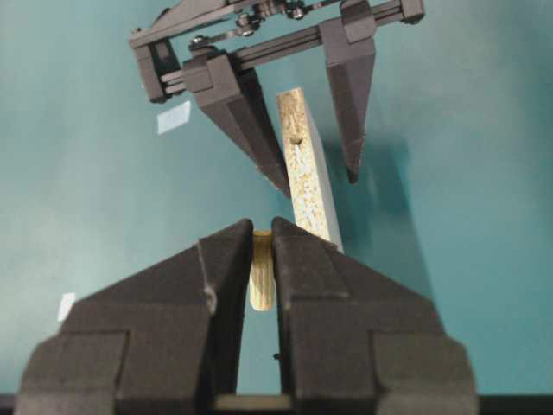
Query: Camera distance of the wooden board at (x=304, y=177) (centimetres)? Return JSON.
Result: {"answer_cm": 29.2}
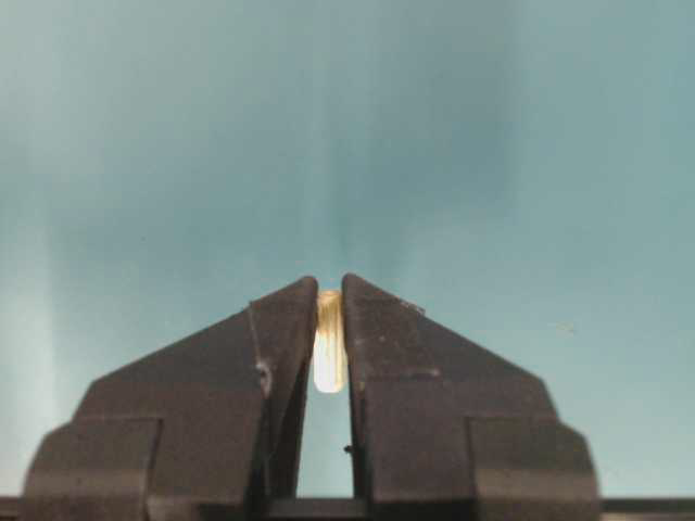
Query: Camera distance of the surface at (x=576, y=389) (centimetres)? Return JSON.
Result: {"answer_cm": 21.9}
